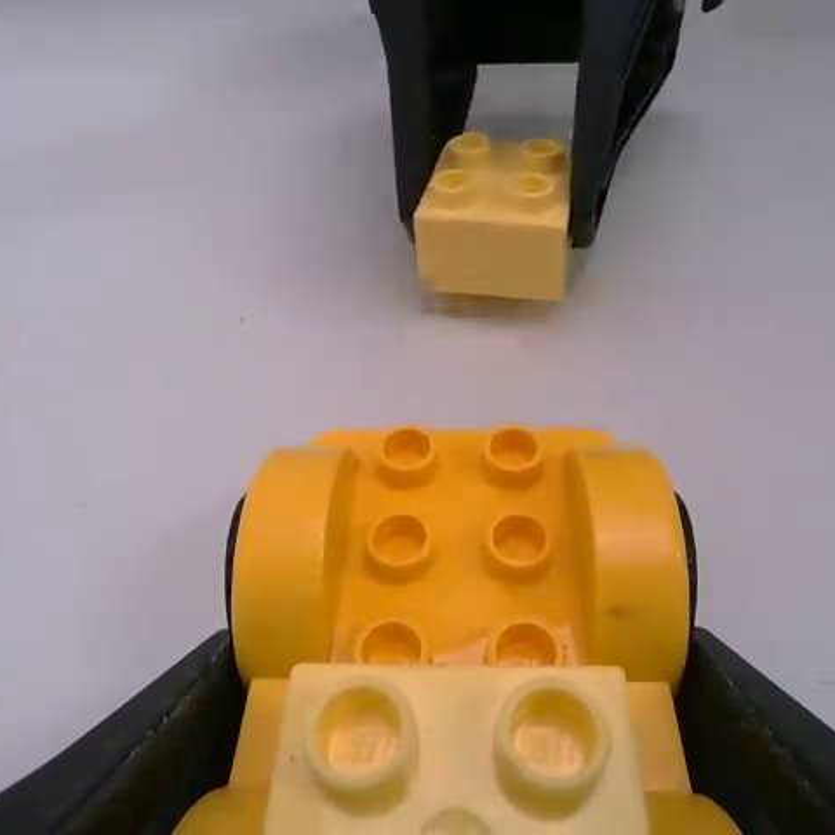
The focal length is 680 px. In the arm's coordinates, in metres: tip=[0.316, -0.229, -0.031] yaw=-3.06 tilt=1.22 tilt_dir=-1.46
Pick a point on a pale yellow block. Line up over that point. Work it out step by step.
Pale yellow block: pixel (402, 792)
Where the gripper would land: (453, 670)
Error right in the picture ≈ -0.002 m
Error up in the picture ≈ -0.024 m
Picture right, in the arm's axes = (cos(yaw), sin(yaw)) = (cos(-3.06), sin(-3.06)) = (-0.997, -0.082)
Picture up, in the arm's axes = (-sin(yaw), cos(yaw)) = (0.082, -0.997)
Move = error right × picture right + error up × picture up = -0.002 × (-0.997, -0.082) + (-0.024) × (0.082, -0.997) = (0.000, 0.024) m
Goal = tip + move = (0.316, -0.229) + (0.000, 0.024) = (0.316, -0.205) m
Length of the move = √(0.000² + 0.024²) = 0.024 m
Lined up already (within 0.02 m)? 0.024 ≥ 0.02, so no
